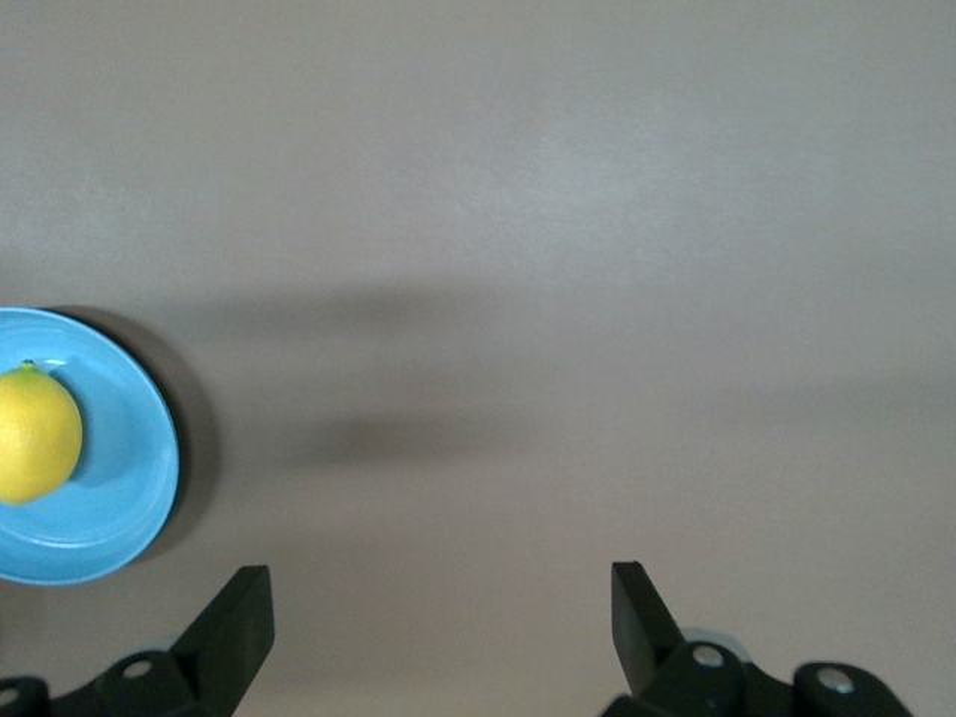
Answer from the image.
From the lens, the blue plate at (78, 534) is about 420 millimeters away.
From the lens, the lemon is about 361 millimeters away.
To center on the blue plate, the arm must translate left.
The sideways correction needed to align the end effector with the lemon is 265 millimeters left.
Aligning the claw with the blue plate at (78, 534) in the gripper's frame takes 282 millimeters left and 96 millimeters down.
